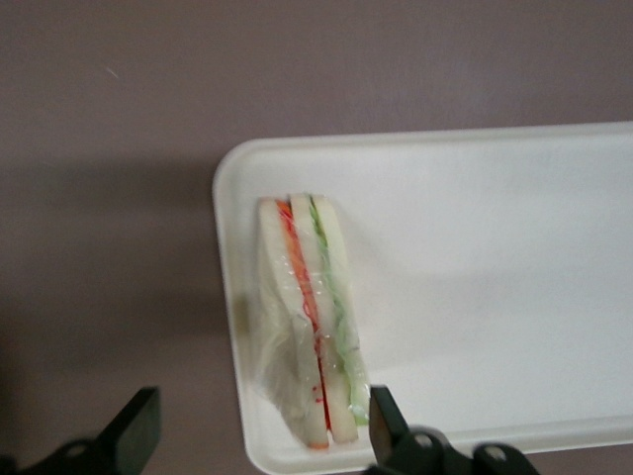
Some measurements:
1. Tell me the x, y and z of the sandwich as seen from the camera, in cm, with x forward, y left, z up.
(20.4, 0.3, -7.1)
